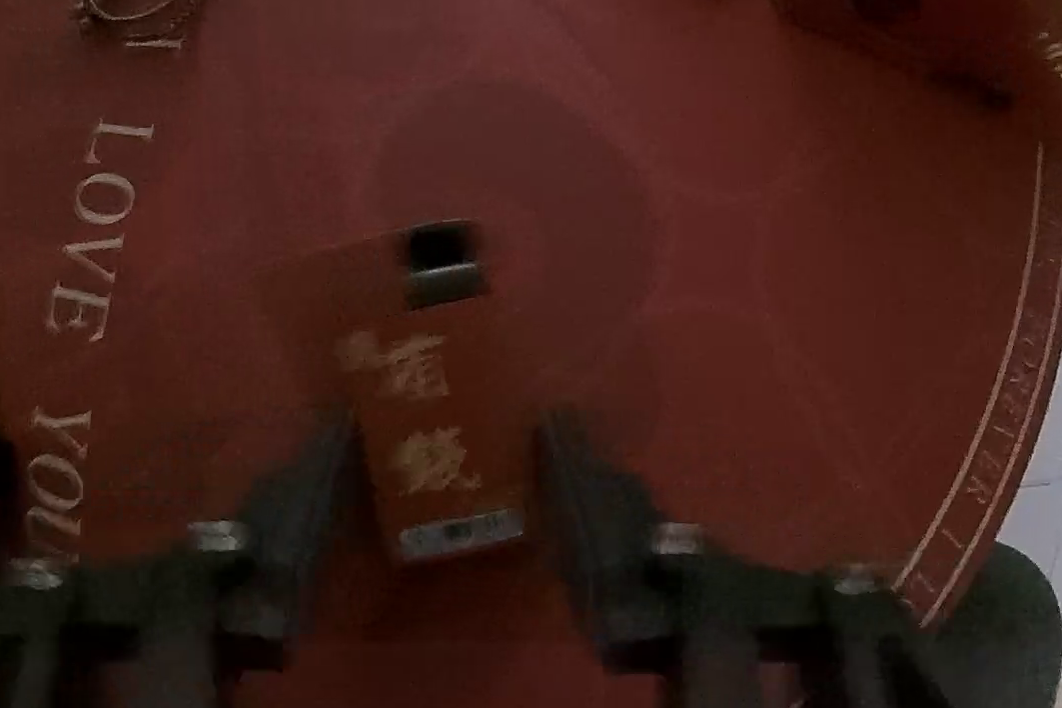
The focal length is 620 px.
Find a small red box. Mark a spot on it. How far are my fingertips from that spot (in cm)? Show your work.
Where the fingertips would meet: pixel (454, 432), depth ≈ 12.9 cm
Small red box: pixel (434, 409), depth ≈ 11.8 cm
Ahead = object depth - fingertip depth = 11.8 - 12.9 = -1.1 cm
Right of the fingertips ≈ -0.4 cm
Down from the fingertips ≈ -0.8 cm
Straight-line distance = √(ahead² + right² + down²) = √((-1.1)² + (-0.4)² + (-0.8)²) = 1.4 cm
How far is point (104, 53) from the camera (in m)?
0.143
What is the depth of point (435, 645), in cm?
11.9
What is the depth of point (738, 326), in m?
0.132
